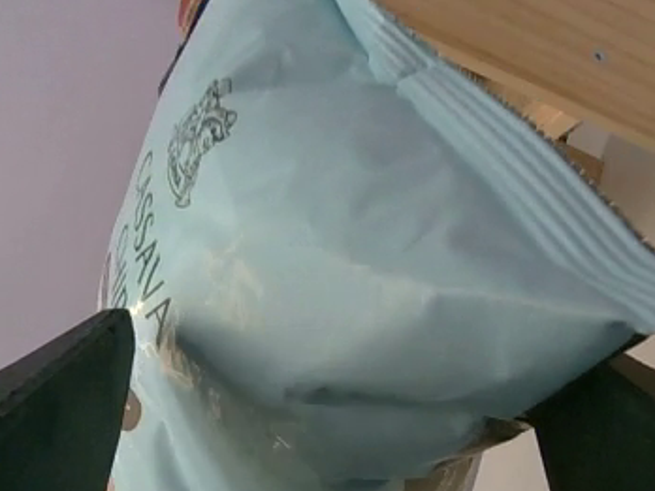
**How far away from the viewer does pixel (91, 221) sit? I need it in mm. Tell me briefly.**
About 903 millimeters from the camera.

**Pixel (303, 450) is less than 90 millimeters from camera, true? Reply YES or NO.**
NO

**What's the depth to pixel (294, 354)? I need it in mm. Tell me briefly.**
126 millimeters or so.

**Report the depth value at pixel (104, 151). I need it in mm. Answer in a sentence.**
I'd say 924 millimeters.

